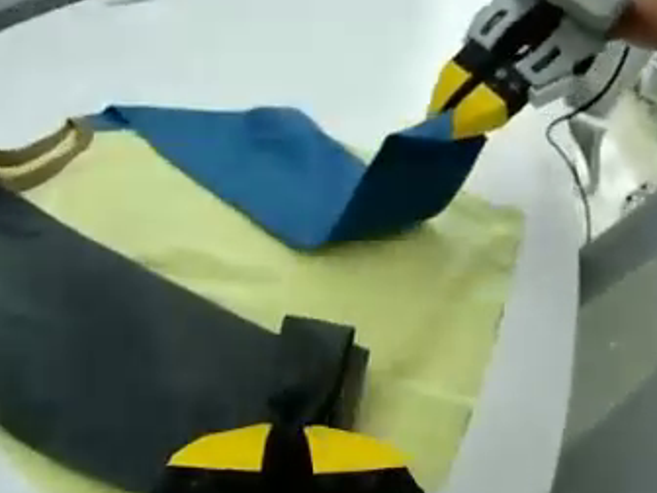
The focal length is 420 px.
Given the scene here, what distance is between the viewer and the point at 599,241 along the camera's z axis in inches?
12.55

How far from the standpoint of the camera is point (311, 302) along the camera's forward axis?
9.88 inches

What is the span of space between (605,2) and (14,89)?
66.4 cm

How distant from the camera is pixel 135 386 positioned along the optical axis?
0.624 ft

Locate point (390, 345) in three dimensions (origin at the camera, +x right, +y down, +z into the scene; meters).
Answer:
(0.036, 0.057, 0.236)

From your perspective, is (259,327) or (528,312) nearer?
(259,327)

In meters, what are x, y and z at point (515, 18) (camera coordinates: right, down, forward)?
(0.128, -0.150, 0.228)

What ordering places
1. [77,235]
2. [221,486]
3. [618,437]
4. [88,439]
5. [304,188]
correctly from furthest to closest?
[304,188], [77,235], [618,437], [88,439], [221,486]

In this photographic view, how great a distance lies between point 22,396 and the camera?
6.42 inches

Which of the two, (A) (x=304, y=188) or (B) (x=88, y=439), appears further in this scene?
(A) (x=304, y=188)

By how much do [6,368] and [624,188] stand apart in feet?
9.085

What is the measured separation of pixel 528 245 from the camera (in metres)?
0.318

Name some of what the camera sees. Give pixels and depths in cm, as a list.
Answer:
- tan collar (38, 153): 31.8 cm

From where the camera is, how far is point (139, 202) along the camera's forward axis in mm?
293

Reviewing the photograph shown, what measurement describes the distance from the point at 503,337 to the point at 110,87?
499mm

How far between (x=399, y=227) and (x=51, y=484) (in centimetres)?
27.6

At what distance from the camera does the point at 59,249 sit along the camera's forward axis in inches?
9.37

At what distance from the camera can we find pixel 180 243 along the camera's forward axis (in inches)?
10.61
